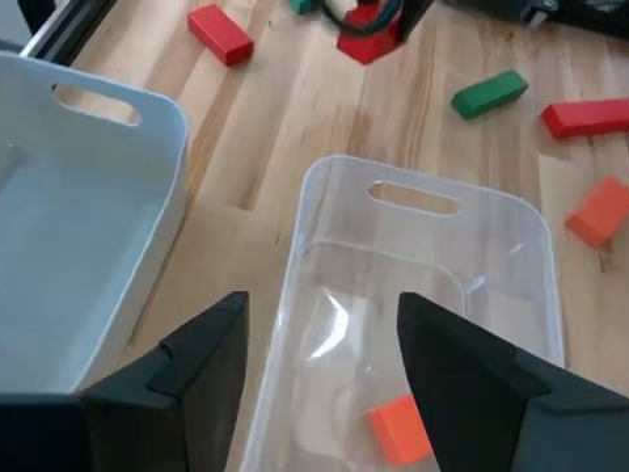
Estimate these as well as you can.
**If the long red block at 594,119 were in the middle of the frame, which direction, left or right, would the camera turn to put the green block at 489,95 there instead?**
Left

**If the two vertical halves of the frame changed places, would the long red block at 594,119 be found to the right of the centre line?**
No

**On a slide of this picture viewed from its printed side, which way from the orange block at 600,211 is the green block at 489,95, right or left?**
Left

